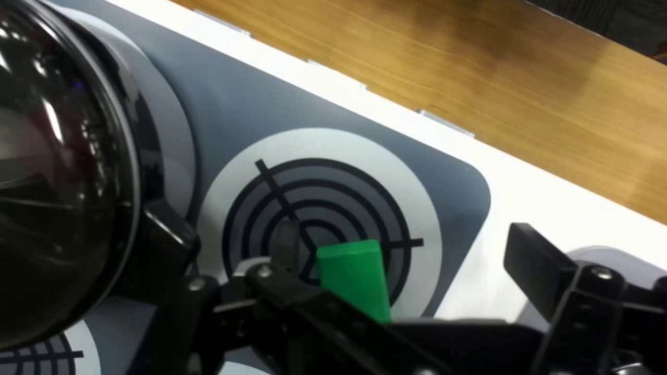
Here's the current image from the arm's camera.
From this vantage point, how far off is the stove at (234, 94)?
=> roughly 7 in
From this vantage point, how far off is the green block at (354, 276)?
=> roughly 7 in
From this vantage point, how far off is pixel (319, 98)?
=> roughly 7 in
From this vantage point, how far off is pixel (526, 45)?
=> roughly 25 in
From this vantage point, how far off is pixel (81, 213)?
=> roughly 5 in
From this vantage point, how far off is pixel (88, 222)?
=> roughly 5 in
